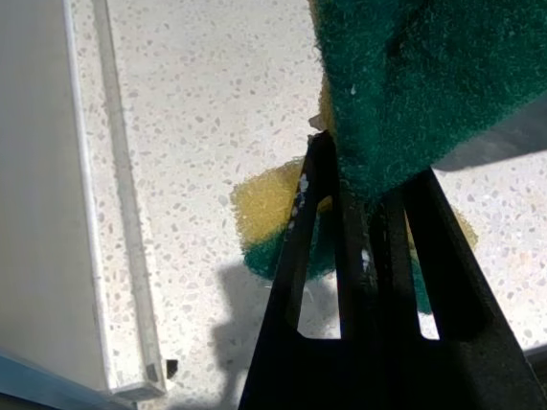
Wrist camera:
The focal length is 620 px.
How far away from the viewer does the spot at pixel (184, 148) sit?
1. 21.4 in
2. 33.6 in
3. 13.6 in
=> 3
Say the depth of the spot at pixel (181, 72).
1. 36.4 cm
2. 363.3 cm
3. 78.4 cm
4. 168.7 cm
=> 1
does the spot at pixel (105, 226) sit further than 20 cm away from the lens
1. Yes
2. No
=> 1
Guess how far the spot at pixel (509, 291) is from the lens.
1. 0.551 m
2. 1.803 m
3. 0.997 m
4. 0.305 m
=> 4
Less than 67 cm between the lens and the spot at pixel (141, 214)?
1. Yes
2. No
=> 1
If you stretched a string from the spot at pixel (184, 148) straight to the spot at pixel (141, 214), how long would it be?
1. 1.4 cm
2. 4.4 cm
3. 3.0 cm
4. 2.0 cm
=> 2
